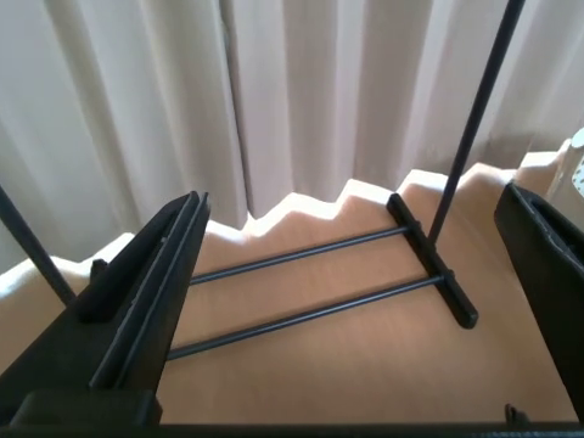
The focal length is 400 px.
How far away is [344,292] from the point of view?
914 millimetres

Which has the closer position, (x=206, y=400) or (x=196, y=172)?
(x=206, y=400)

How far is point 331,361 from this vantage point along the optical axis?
80.5 centimetres

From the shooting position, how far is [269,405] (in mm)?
752

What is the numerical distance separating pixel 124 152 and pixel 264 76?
0.30 metres

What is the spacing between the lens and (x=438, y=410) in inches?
28.75

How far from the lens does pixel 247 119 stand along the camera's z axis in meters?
0.82

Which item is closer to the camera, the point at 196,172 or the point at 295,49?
the point at 295,49

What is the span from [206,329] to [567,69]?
110.9cm

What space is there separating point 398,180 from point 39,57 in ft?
2.73

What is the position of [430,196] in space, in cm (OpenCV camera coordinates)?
(40.4, -6.6, 113.5)

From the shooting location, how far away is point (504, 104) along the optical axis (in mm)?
1037

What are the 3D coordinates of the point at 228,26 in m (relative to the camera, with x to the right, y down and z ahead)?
(-0.107, -0.327, 0.682)

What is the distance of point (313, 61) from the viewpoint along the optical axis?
794 mm

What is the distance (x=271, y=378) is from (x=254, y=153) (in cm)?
47.3

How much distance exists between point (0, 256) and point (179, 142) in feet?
1.59

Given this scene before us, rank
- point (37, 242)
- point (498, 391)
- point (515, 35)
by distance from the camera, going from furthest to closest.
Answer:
point (515, 35) > point (498, 391) > point (37, 242)

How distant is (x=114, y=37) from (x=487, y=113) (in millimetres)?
884

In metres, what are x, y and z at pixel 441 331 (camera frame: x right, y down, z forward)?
(0.324, 0.244, 0.841)

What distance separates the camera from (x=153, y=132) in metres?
0.80

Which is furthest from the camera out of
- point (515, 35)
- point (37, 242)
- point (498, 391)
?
point (515, 35)

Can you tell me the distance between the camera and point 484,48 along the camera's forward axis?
34.36 inches

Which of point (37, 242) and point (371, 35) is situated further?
point (371, 35)
